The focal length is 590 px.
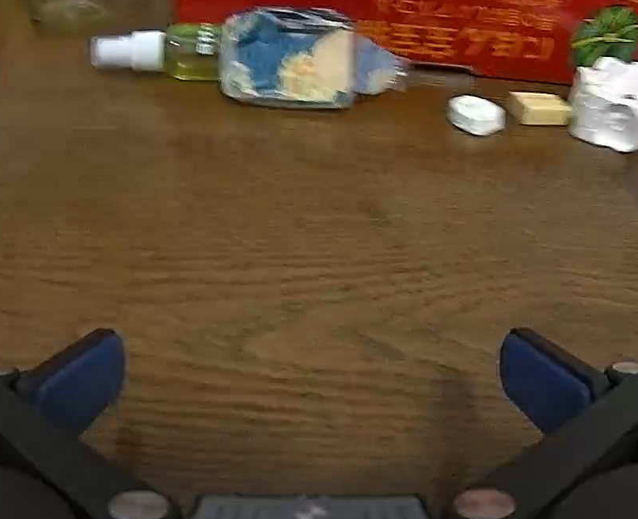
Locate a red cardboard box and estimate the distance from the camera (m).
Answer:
[411, 17], 0.328 m

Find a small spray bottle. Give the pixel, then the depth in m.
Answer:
[153, 47], 0.301 m

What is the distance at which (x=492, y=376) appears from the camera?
0.185m

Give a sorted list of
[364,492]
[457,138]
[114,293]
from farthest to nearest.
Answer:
[457,138] → [114,293] → [364,492]

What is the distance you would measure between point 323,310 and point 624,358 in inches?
4.37

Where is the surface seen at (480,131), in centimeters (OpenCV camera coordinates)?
(8.6, -6.7, 30.2)

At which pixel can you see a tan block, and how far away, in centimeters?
(539,108), 31.4 centimeters

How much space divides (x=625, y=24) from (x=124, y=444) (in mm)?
383

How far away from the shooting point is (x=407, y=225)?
24.0cm

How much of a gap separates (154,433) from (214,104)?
0.193 m

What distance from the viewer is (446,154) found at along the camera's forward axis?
0.936 feet

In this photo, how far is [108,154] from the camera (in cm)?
25.6

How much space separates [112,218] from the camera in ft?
0.736

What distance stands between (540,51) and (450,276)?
0.215m

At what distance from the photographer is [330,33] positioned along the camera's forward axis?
297mm

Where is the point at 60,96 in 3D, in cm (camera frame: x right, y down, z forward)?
(-14.3, -8.7, 29.6)

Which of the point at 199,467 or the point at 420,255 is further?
the point at 420,255

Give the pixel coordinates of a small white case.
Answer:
[475,115]

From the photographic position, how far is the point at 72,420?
4.42 inches

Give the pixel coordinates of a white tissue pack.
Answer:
(625,106)

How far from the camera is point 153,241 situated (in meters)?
0.217

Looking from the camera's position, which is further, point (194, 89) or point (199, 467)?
point (194, 89)
